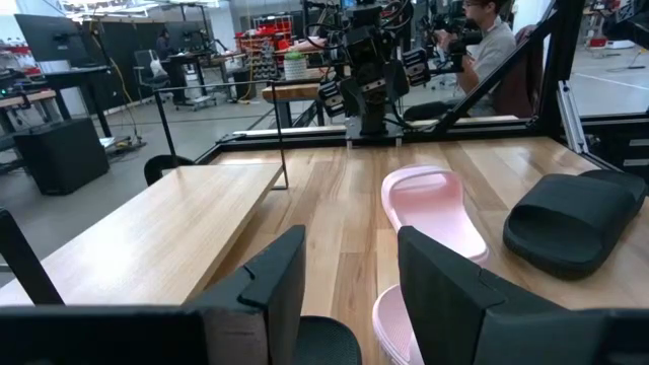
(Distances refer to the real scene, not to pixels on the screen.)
The Euclidean distance from the spot at pixel column 445, row 297 to the spot at pixel column 241, row 224 measures 34.1 cm.
Between the spot at pixel column 441, row 286 and the spot at pixel column 241, row 248, the nearer to the camera turns out to be the spot at pixel column 441, row 286.
The nearer to the camera, of the spot at pixel column 241, row 224 and the spot at pixel column 22, row 158, is the spot at pixel column 241, row 224.
Of the pair the spot at pixel column 445, row 297 and the spot at pixel column 219, row 159, the one farther out is the spot at pixel column 219, row 159.
In this image, the depth of the spot at pixel column 271, row 158 is roughly 72.1 cm.
